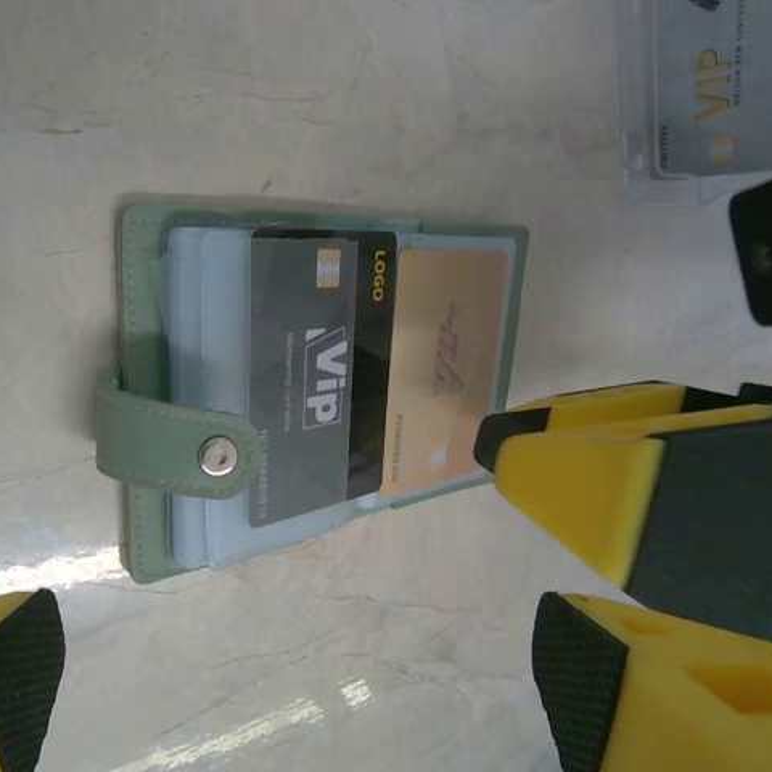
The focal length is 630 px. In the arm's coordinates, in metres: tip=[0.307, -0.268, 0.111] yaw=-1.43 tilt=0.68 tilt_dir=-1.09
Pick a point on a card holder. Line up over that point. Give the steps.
Card holder: pixel (150, 441)
Where the gripper would land: (104, 476)
Gap right in the picture ≈ 0.009 m
Gap up in the picture ≈ 0.009 m
Picture right, in the arm's axes = (cos(yaw), sin(yaw)) = (cos(-1.43), sin(-1.43)) = (0.140, -0.990)
Picture up, in the arm's axes = (-sin(yaw), cos(yaw)) = (0.990, 0.140)
Move = gap right * picture right + gap up * picture up = 0.009 * (0.140, -0.990) + 0.009 * (0.990, 0.140) = (0.010, -0.008) m
New position = tip + move = (0.307, -0.268) + (0.010, -0.008) = (0.317, -0.276) m
Distance to move = sqrt(0.010^2 + (-0.008)^2) = 0.013 m
Lined up before moving (within 0.02 m)? 0.013 < 0.02, so yes
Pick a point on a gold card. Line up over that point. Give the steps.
Gold card: pixel (451, 290)
Where the gripper would land: (104, 476)
Gap right in the picture ≈ 0.127 m
Gap up in the picture ≈ 0.036 m
Picture right, in the arm's axes = (cos(yaw), sin(yaw)) = (cos(-1.43), sin(-1.43)) = (0.140, -0.990)
Picture up, in the arm's axes = (-sin(yaw), cos(yaw)) = (0.990, 0.140)
Move = gap right * picture right + gap up * picture up = 0.127 * (0.140, -0.990) + 0.036 * (0.990, 0.140) = (0.053, -0.121) m
New position = tip + move = (0.307, -0.268) + (0.053, -0.121) = (0.360, -0.389) m
Distance to move = sqrt(0.053^2 + (-0.121)^2) = 0.132 m
Lined up before moving (within 0.02 m)? 0.132 >= 0.02, so no
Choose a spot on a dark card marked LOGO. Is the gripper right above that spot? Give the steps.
Dark card marked LOGO: pixel (325, 377)
Where the gripper would land: (104, 476)
Gap right in the picture ≈ 0.071 m
Gap up in the picture ≈ 0.014 m
Picture right, in the arm's axes = (cos(yaw), sin(yaw)) = (cos(-1.43), sin(-1.43)) = (0.140, -0.990)
Picture up, in the arm's axes = (-sin(yaw), cos(yaw)) = (0.990, 0.140)
Move = gap right * picture right + gap up * picture up = 0.071 * (0.140, -0.990) + 0.014 * (0.990, 0.140) = (0.024, -0.068) m
New position = tip + move = (0.307, -0.268) + (0.024, -0.068) = (0.331, -0.336) m
Distance to move = sqrt(0.024^2 + (-0.068)^2) = 0.072 m
Lined up (within 0.02 m)? 0.072 >= 0.02, so no
